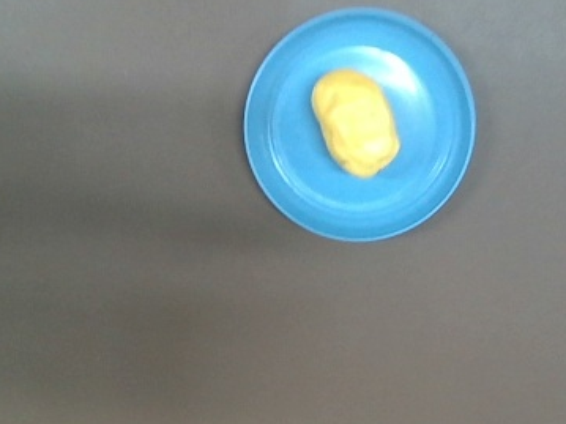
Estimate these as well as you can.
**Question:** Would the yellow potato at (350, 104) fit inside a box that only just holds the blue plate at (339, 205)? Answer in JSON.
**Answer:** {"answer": "yes"}

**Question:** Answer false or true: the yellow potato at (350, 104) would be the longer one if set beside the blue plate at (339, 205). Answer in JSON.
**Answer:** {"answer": "false"}

